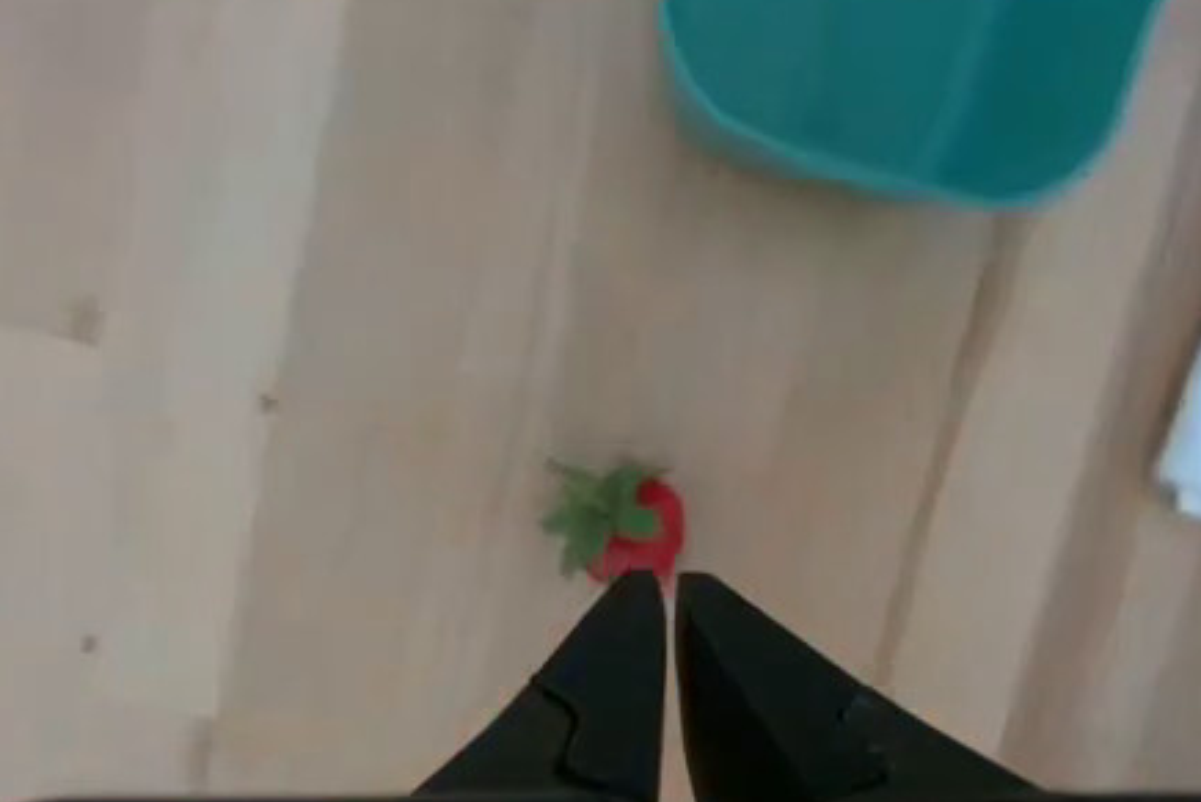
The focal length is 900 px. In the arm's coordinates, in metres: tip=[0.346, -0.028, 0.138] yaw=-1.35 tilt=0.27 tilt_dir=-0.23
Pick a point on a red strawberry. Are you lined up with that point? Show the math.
Red strawberry: at (615, 519)
Going straight down, the gripper lands at: (575, 484)
Error right in the image ~ 0.009 m
Error up in the image ~ -0.007 m
Image right, in the arm's axes = (cos(yaw), sin(yaw)) = (cos(-1.35), sin(-1.35)) = (0.219, -0.976)
Image up, in the arm's axes = (-sin(yaw), cos(yaw)) = (0.976, 0.219)
Move = error right * image right + error up * image up = 0.009 * (0.219, -0.976) + (-0.007) * (0.976, 0.219) = (-0.005, -0.010) m
New position = tip + move = (0.346, -0.028) + (-0.005, -0.010) = (0.341, -0.038) m
Length of the move = sqrt((-0.005)**2 + (-0.010)**2) = 0.011 m
Lined up (within 0.02 m)? 0.011 < 0.02, so yes
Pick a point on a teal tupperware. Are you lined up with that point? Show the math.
Teal tupperware: at (902, 78)
Going straight down, the gripper lands at: (575, 484)
Error right in the image ~ 0.087 m
Error up in the image ~ 0.108 m
Image right, in the arm's axes = (cos(yaw), sin(yaw)) = (cos(-1.35), sin(-1.35)) = (0.219, -0.976)
Image up, in the arm's axes = (-sin(yaw), cos(yaw)) = (0.976, 0.219)
Move = error right * image right + error up * image up = 0.087 * (0.219, -0.976) + 0.108 * (0.976, 0.219) = (0.124, -0.061) m
New position = tip + move = (0.346, -0.028) + (0.124, -0.061) = (0.470, -0.089) m
Length of the move = sqrt(0.124**2 + (-0.061)**2) = 0.138 m
Lined up (within 0.02 m)? 0.138 >= 0.02, so no
